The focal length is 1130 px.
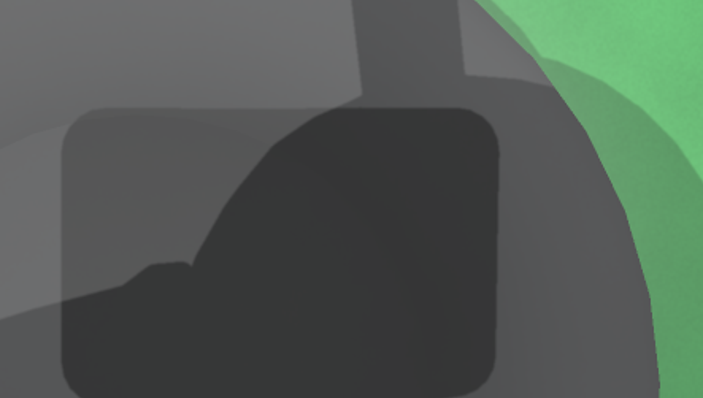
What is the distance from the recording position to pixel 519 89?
16.4 centimetres

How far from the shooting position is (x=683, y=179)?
0.18 meters

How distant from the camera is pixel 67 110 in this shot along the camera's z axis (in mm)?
170

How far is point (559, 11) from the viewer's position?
17.9 cm

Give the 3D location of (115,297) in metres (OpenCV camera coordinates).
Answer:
(-0.034, 0.014, 0.170)

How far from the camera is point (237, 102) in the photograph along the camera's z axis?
17.0cm

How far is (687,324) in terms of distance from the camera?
0.588 ft

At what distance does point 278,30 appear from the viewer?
0.543 ft

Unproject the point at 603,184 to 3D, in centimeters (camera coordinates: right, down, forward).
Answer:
(3.7, -0.2, 16.4)

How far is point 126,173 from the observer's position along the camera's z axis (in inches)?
6.73

